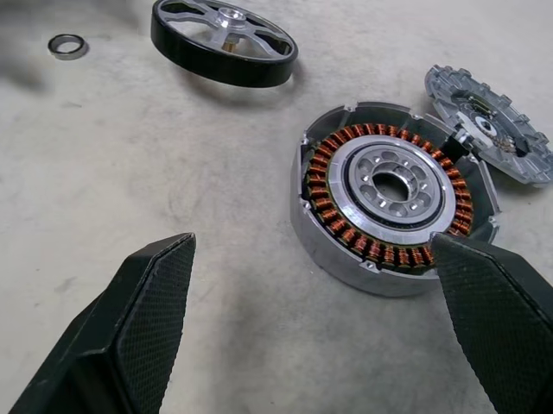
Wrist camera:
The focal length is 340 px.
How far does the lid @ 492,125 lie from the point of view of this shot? 0.197 metres
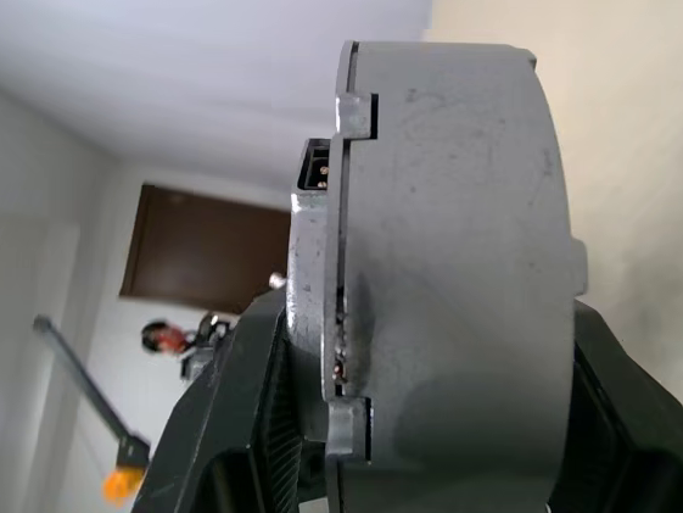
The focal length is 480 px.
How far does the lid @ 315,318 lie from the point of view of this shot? 0.069 metres
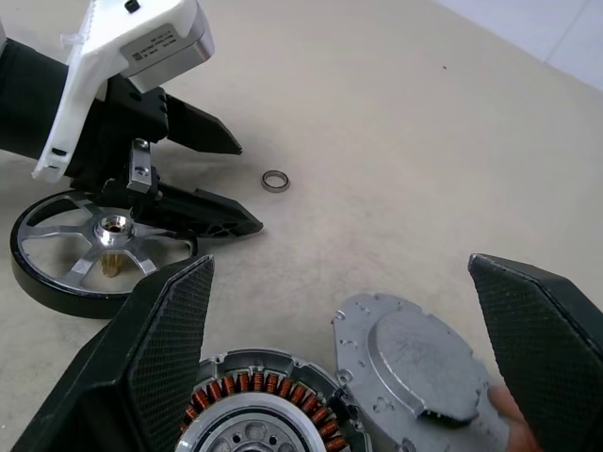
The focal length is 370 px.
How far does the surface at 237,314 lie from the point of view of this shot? 0.198 metres
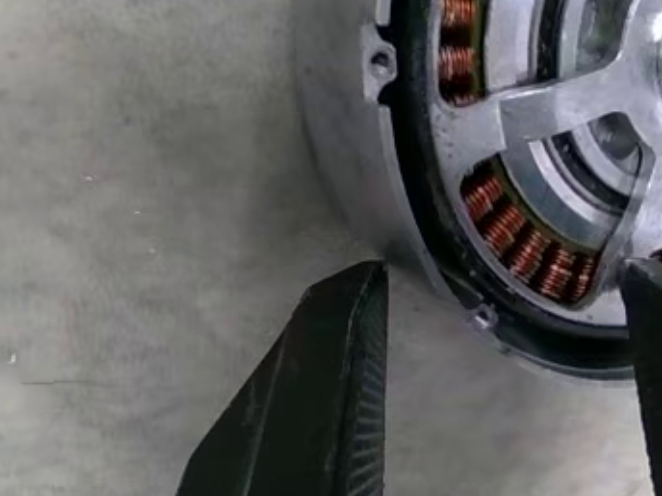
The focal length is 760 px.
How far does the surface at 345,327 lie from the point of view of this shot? 0.077 metres
